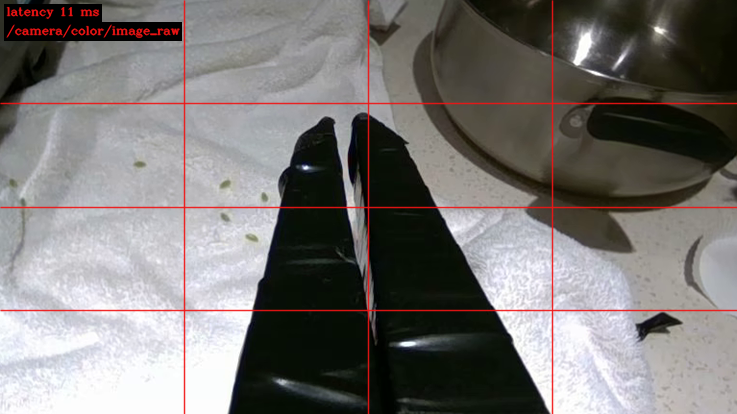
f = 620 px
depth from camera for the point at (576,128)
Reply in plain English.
The point at (576,128) is at a depth of 41.3 centimetres.
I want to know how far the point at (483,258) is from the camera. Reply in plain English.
The point at (483,258) is at a depth of 31.3 centimetres.
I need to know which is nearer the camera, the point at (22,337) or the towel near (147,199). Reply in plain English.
Out of the point at (22,337) and the towel near (147,199), closest to the camera is the point at (22,337).
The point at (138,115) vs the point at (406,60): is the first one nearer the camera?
yes
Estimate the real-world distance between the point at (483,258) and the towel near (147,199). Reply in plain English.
In the real scene, the point at (483,258) and the towel near (147,199) are separated by 21.8 centimetres, point to point.
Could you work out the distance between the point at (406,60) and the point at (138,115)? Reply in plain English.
The actual distance between the point at (406,60) and the point at (138,115) is close to 24.5 centimetres.
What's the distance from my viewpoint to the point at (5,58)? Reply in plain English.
Measured from the camera, the point at (5,58) is 38.2 centimetres away.
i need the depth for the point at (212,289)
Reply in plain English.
In camera coordinates, the point at (212,289) has a depth of 35.6 centimetres.
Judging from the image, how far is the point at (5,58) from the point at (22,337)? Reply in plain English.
The segment joining the point at (5,58) and the point at (22,337) has a length of 19.1 centimetres.
